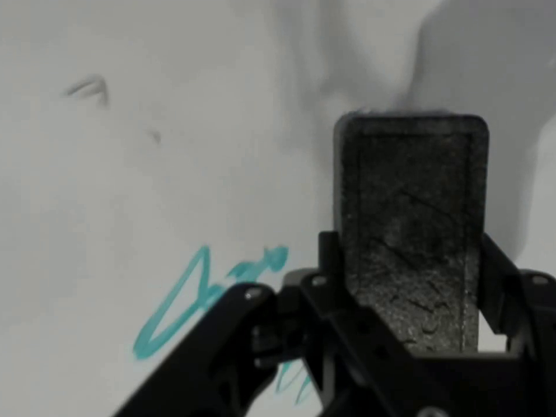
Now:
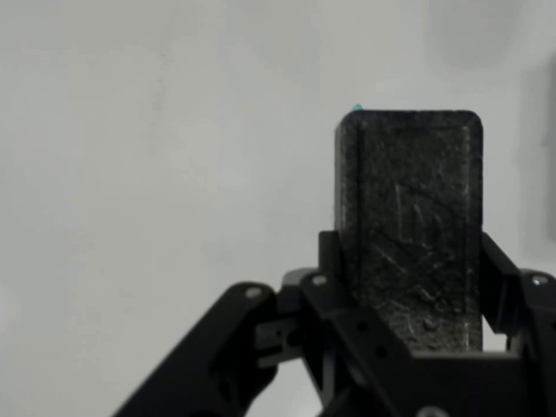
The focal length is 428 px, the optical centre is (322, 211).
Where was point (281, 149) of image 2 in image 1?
hidden
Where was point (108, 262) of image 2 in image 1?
out of view
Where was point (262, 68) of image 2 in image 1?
hidden
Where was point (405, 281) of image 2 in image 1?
moved
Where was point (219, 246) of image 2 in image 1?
out of view
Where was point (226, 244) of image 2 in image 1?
out of view
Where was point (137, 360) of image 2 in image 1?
out of view
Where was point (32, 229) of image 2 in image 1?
out of view
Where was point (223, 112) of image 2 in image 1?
hidden
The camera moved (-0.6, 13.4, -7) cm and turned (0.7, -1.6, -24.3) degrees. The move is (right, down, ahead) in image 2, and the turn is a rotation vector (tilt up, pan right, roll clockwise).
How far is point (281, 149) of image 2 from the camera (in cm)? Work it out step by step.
Match in image 1: hidden, so can't triangulate
Depth ≈ 30.4 cm
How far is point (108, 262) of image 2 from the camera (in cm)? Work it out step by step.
Match in image 1: out of view, so can't triangulate
Depth ≈ 29.8 cm
